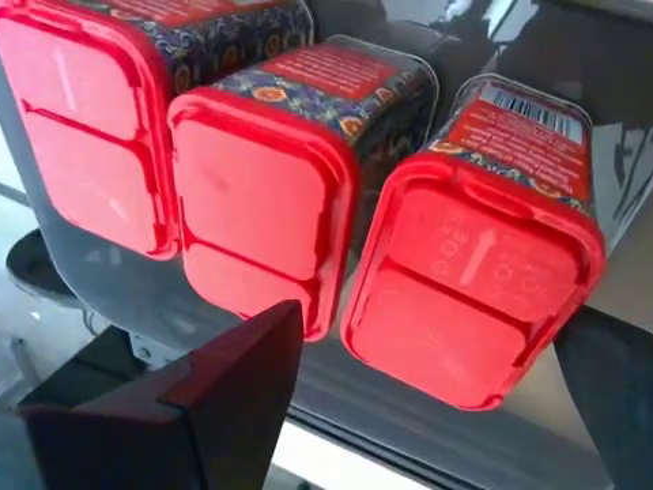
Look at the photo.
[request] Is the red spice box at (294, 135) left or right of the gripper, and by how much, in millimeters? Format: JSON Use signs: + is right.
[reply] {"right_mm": -28}
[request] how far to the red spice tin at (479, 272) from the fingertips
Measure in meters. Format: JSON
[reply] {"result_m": 0.026}
